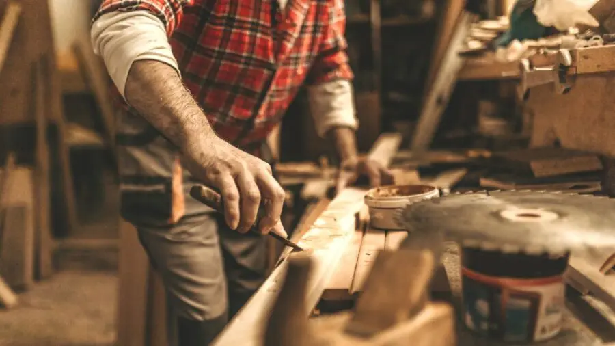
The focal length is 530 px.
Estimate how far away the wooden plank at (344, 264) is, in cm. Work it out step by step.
Endpoints: (357, 231), (342, 300)
True size ≈ 13.4 cm
Size in pixels = sqrt((357 - 342)^2 + (300 - 231)^2) = 71 px
Distance = focal length * true size / size in pixels = 530 * 13.4 / 71 = 100.0 cm
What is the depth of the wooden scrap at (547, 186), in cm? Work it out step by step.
Endpoints: (478, 183), (601, 186)
True size ≈ 35.6 cm
Size in pixels = sqrt((601 - 478)^2 + (186 - 183)^2) = 123 px
Distance = focal length * true size / size in pixels = 530 * 35.6 / 123 = 153.4 cm
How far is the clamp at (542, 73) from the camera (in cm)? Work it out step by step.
Endpoints: (519, 82), (573, 82)
True size ≈ 14.6 cm
Size in pixels = 573 - 519 = 54 px
Distance = focal length * true size / size in pixels = 530 * 14.6 / 54 = 143.3 cm
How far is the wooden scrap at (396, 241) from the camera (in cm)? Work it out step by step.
Endpoints: (385, 235), (407, 235)
True size ≈ 5.1 cm
Size in pixels = 407 - 385 = 22 px
Distance = focal length * true size / size in pixels = 530 * 5.1 / 22 = 122.9 cm
